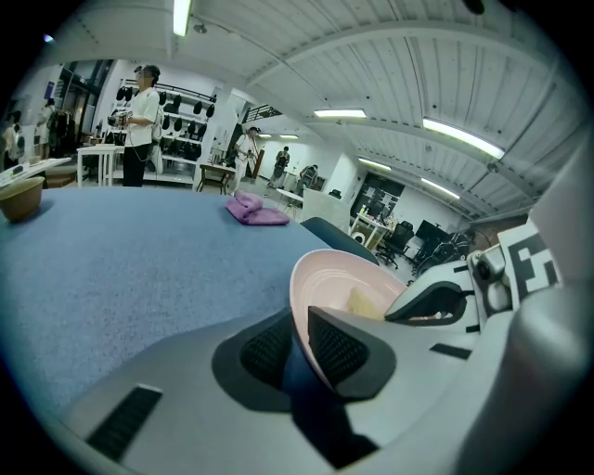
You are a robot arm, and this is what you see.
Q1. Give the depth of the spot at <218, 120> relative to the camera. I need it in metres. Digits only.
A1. 2.145

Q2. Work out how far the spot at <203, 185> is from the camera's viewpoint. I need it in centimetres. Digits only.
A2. 227.9

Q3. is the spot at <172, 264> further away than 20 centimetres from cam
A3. no

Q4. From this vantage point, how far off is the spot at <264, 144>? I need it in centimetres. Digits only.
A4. 477.8

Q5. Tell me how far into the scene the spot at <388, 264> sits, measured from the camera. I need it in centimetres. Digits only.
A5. 290.4

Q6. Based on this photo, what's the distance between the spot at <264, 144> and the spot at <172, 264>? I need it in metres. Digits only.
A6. 6.022

